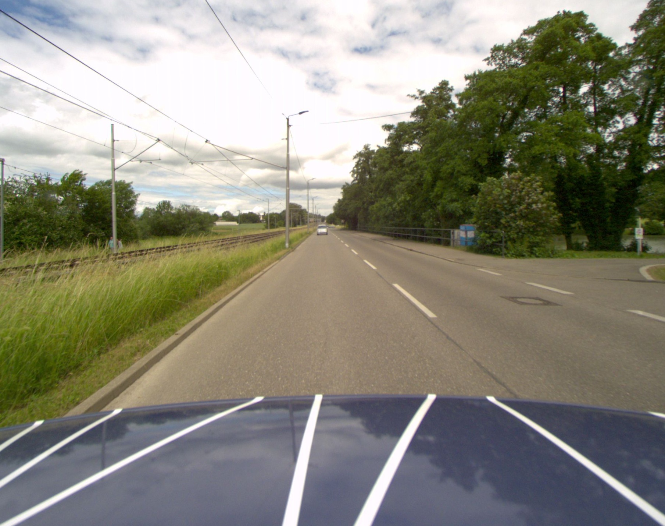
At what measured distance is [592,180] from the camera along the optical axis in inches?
991

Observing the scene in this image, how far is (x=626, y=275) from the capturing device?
36.1 ft

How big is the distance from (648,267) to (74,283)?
17255 millimetres

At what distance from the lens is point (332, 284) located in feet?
30.4

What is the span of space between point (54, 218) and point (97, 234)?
4674 millimetres

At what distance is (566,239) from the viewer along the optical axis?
92.3ft

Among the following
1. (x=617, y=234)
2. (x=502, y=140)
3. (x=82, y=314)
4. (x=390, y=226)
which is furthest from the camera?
(x=390, y=226)

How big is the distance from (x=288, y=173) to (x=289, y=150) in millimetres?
1536

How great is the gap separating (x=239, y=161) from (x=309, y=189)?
32697 millimetres

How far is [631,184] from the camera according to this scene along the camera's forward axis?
2178cm

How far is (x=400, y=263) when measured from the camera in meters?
14.3

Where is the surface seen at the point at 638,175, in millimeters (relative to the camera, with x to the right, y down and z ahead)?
(21328, -6157, 23678)

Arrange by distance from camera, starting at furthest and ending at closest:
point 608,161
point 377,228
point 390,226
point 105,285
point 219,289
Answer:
point 377,228, point 390,226, point 608,161, point 219,289, point 105,285

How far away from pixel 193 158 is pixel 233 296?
55.0 feet

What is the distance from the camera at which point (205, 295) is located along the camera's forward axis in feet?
24.9

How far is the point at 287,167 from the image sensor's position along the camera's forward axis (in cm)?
2128

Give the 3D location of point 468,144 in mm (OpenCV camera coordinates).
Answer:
(8956, -7783, 21649)

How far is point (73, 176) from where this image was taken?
27483 millimetres

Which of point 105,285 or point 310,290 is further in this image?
point 310,290

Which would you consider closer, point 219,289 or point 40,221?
point 219,289

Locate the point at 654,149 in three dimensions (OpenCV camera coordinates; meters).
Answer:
(20.09, -7.11, 21.08)

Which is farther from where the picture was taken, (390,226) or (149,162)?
(390,226)

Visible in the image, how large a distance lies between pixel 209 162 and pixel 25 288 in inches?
751
